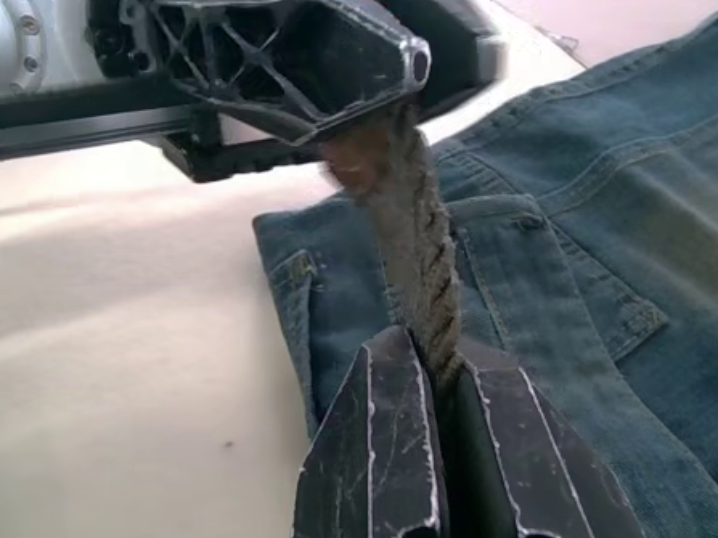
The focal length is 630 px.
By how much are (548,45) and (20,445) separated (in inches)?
14.38

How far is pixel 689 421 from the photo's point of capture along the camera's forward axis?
215mm

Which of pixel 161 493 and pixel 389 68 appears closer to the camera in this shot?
pixel 389 68

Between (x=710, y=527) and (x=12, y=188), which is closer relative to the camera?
(x=710, y=527)

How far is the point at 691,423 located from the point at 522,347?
0.065m

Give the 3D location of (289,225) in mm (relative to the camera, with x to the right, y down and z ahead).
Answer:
(-31, -19, 291)

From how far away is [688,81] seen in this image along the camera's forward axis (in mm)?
353

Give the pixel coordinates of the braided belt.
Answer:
[410, 246]

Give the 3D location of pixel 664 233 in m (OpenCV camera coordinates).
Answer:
(0.138, -0.016, 0.277)

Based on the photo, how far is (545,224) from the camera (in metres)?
0.280

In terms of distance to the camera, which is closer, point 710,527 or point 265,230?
point 710,527

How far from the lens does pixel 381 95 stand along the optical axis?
0.092m

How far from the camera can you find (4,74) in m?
0.193

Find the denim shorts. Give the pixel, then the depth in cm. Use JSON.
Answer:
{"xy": [709, 269], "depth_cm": 26.0}

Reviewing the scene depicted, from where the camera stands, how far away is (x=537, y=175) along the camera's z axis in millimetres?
314

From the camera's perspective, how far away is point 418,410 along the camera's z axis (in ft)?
0.222

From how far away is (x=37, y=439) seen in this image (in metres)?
0.253

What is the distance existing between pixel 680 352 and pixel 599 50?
0.761 feet

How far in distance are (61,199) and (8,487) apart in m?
0.167
